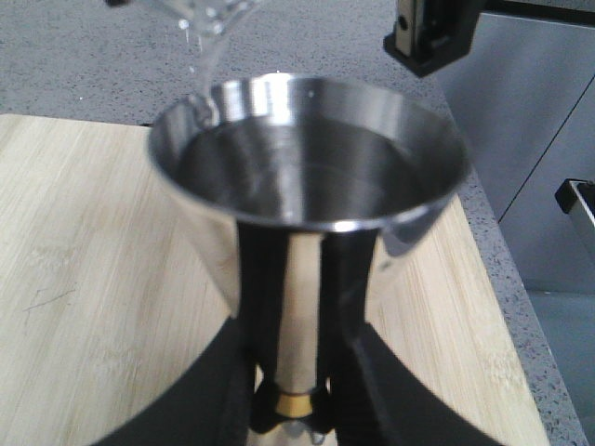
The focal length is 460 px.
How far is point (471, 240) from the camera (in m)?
0.251
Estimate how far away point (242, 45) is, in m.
0.408
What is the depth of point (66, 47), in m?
0.368
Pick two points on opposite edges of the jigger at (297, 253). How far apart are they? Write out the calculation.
True span ≈ 7.2 cm
Edge pixels: (297, 75), (297, 421)
Apparent span = 421 − 75 = 346 px
